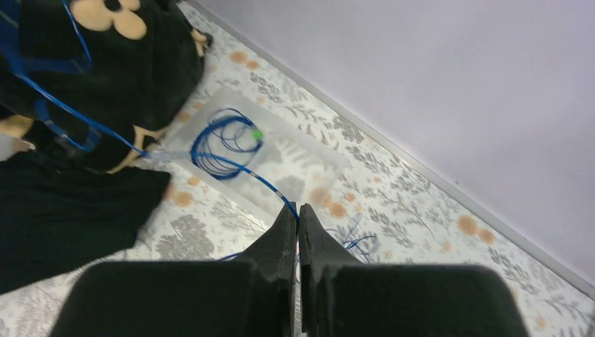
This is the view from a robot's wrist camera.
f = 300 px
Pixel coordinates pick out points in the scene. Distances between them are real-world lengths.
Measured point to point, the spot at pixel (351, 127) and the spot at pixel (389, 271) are 64.3 centimetres apart.
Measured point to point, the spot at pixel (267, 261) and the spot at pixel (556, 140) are 52.2 centimetres apart.
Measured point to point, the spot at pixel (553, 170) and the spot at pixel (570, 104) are 12.3 centimetres apart.
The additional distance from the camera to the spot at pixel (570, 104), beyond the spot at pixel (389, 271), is 35.7 centimetres.
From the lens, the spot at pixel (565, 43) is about 35.1 centimetres away.
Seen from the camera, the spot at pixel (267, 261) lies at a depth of 7.7 centimetres.
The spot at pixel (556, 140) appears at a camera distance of 43.3 centimetres.
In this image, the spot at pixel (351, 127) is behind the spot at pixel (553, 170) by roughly 19.2 centimetres.
